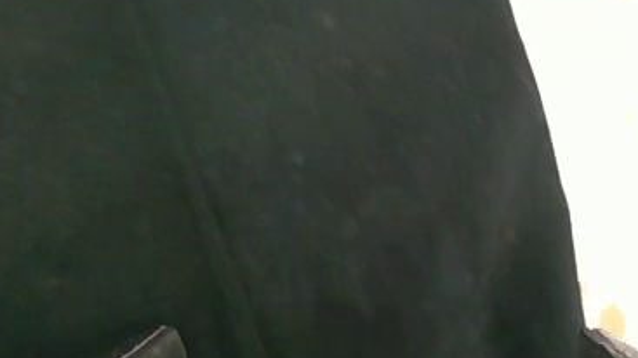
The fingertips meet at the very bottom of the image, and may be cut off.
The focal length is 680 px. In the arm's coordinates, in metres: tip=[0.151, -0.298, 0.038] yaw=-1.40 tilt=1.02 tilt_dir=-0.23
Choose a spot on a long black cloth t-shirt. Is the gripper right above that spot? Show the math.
Long black cloth t-shirt: pixel (188, 73)
Where the gripper would land: (322, 333)
Gap right in the picture ~ -0.035 m
Gap up in the picture ~ 0.061 m
Picture right, in the arm's axes = (cos(yaw), sin(yaw)) = (cos(-1.40), sin(-1.40)) = (0.170, -0.985)
Picture up, in the arm's axes = (-sin(yaw), cos(yaw)) = (0.985, 0.170)
Move = gap right * picture right + gap up * picture up = -0.035 * (0.170, -0.985) + 0.061 * (0.985, 0.170) = (0.054, 0.045) m
Target = tip + move = (0.151, -0.298) + (0.054, 0.045) = (0.205, -0.253) m
Distance to move = sqrt(0.054**2 + 0.045**2) = 0.070 m
Lined up (within 0.02 m)? 0.070 >= 0.02, so no
